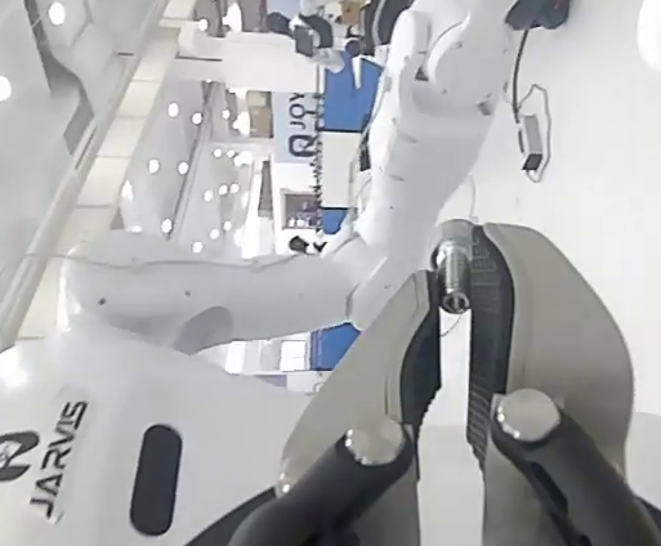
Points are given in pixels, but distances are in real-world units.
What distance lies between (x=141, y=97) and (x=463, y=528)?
6.267 meters

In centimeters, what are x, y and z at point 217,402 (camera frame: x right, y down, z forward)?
(-7.3, 8.9, 44.5)

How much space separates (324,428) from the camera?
95 mm

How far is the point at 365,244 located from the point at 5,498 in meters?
0.427

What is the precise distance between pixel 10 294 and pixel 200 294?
5.352m

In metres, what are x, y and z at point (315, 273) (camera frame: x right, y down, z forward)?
(-0.008, -0.001, 0.680)

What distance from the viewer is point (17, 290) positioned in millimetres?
5420

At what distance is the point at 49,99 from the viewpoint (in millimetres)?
5575

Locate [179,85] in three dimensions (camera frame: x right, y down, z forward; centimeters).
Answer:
(-138.3, -182.6, 620.1)

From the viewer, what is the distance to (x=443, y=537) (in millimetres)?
422

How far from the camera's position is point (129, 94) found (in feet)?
20.167

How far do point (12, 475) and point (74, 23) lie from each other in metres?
6.146

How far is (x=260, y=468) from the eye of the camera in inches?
16.33

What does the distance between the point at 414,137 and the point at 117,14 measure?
21.244 ft

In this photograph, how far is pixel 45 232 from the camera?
5.738 metres

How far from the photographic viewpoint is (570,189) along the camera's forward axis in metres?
2.237

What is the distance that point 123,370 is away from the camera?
1.431ft
